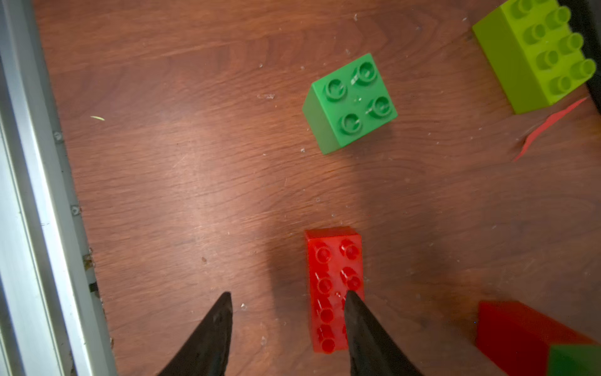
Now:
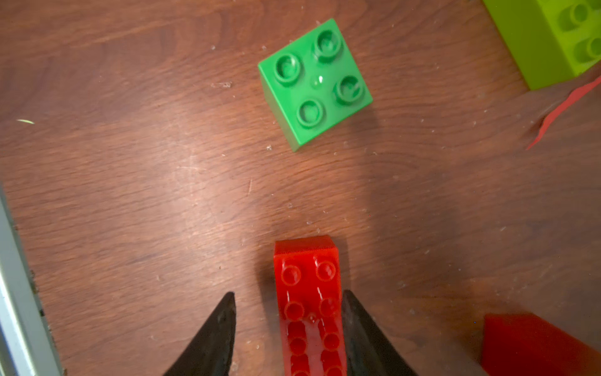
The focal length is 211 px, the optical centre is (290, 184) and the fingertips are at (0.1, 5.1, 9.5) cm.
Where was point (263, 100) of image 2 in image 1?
[300, 110]
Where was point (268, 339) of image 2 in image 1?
[293, 316]
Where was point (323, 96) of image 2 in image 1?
[360, 111]
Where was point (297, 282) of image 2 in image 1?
[328, 261]
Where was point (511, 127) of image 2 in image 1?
[500, 143]
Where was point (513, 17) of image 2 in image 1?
[502, 56]
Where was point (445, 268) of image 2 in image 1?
[446, 259]
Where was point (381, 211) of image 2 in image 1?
[394, 208]
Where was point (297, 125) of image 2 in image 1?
[339, 132]
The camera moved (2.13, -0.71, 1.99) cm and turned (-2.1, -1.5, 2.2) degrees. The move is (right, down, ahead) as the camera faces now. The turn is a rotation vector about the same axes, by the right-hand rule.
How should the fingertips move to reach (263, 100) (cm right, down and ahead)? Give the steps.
Match in image 1: (300, 110)
Lens distortion: small
With the camera's turn undone = (300, 110) rotated by (2.1, 1.5, -2.2) degrees = (303, 101)
Parallax in x = 303 - 263 = 40 px
Pixels from centre = 303 - 290 = 13 px
Depth = (focal length * move right - pixels from centre * move ahead) / parallax = (211 * 2.13 - 13 * 1.99) / 40 = (449.43 - 25.87) / 40 = 423.56 / 40 = 10.6 cm
Right of the camera: about -1.3 cm
Down from the camera: about -3.9 cm
From the fingertips = (right, down, depth) - fingertips = (-1.3, -3.9, 10.6) - (0.1, 5.1, 9.5) = (-1.4, -9.0, 1.1) cm
Between the fingers? no
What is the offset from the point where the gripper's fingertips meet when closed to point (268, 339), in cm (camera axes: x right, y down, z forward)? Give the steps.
Match in image 1: (293, 316)
Lens distortion: small
With the camera's turn undone = (293, 316) rotated by (2.1, 1.5, -2.2) degrees = (303, 305)
Parallax in x = 303 - 268 = 35 px
Pixels from centre = 303 - 290 = 13 px
Depth = (focal length * move right - pixels from centre * move ahead) / parallax = (211 * 2.13 - 13 * 1.99) / 35 = (449.43 - 25.87) / 35 = 423.56 / 35 = 12.1 cm
Right of the camera: about -1.3 cm
Down from the camera: about 8.3 cm
From the fingertips = (right, down, depth) - fingertips = (-1.3, 8.3, 12.1) - (0.1, 5.1, 9.5) = (-1.4, 3.2, 2.6) cm
Between the fingers? no
